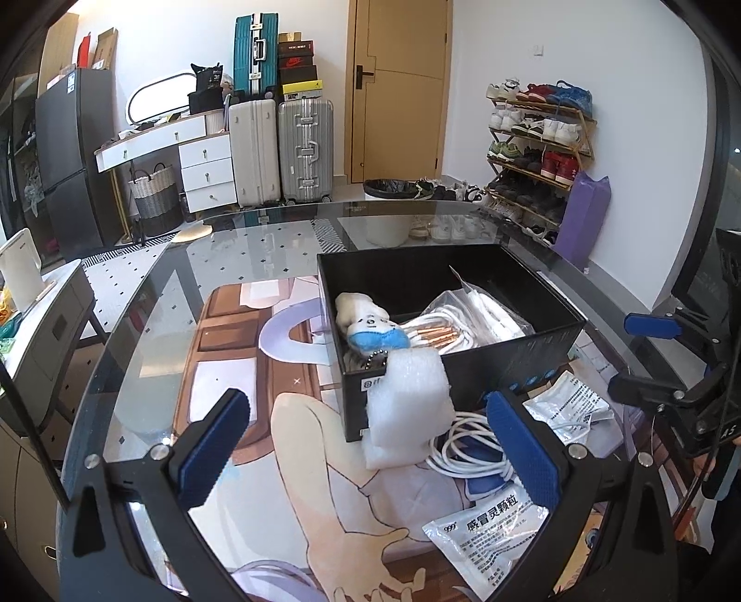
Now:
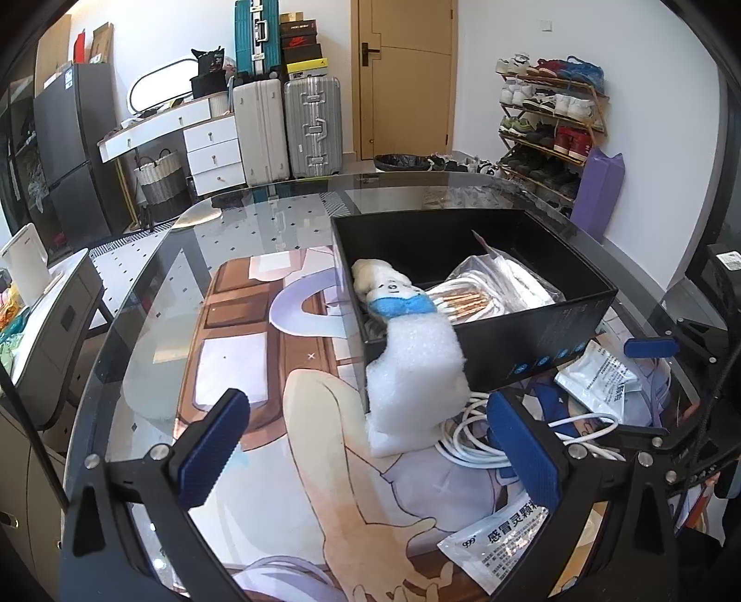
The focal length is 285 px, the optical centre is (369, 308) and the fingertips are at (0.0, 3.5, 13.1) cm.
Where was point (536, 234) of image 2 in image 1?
[511, 267]
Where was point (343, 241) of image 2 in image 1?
[327, 276]
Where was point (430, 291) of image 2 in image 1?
[405, 325]
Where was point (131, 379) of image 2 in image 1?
[124, 394]
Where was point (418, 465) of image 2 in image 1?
[392, 481]
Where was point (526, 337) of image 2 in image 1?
[493, 368]
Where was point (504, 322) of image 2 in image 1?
[471, 355]
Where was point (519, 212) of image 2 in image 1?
[496, 247]
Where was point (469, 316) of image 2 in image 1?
[440, 348]
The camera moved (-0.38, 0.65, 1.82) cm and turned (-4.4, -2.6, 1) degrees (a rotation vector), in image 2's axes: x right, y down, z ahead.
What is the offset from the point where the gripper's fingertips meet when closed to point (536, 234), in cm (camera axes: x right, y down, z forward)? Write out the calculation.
Same point in image 1: (511, 267)
Lens distortion: too large to triangulate
Depth ≈ 20.8 cm
Right of the camera ≈ 14.3 cm
Down from the camera ≈ -6.3 cm
From the fingertips = (right, down, depth) − fingertips = (14.3, -6.3, 20.8) − (0.0, 3.5, 13.1) = (14.3, -9.8, 7.7) cm
Would closing now pinch that exact spot? no
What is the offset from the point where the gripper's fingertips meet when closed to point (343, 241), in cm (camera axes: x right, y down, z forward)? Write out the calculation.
Same point in image 1: (327, 276)
Lens distortion: too large to triangulate
Depth ≈ 20.1 cm
Right of the camera = (x − centre x) × depth / focal length = (343 − 369) × 20.1 / 285 = -1.8 cm
Down from the camera = (y − centre y) × depth / focal length = (241 − 308) × 20.1 / 285 = -4.7 cm
From the fingertips = (right, down, depth) − fingertips = (-1.8, -4.7, 20.1) − (0.0, 3.5, 13.1) = (-1.8, -8.2, 7.0) cm
Would closing now pinch that exact spot? no
